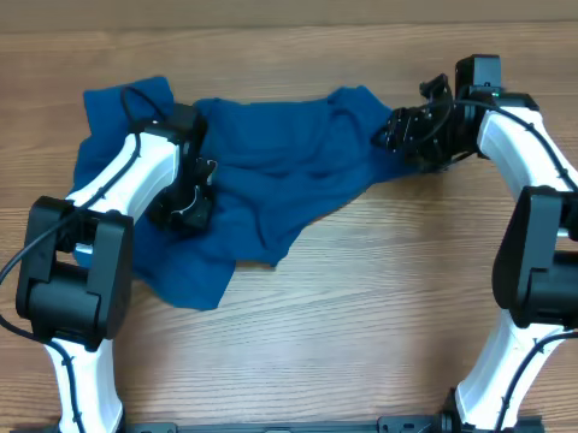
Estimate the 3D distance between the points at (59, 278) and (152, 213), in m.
0.33
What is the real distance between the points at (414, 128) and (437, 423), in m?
0.42
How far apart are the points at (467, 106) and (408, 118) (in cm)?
14.2
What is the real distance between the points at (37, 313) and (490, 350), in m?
0.48
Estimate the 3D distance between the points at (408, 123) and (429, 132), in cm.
3.4
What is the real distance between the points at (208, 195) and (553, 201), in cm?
48.9
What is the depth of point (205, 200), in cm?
84.8
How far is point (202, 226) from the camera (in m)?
0.82
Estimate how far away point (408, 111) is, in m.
0.84
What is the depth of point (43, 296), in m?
0.51
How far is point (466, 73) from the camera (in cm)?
76.8
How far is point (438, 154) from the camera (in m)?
0.82
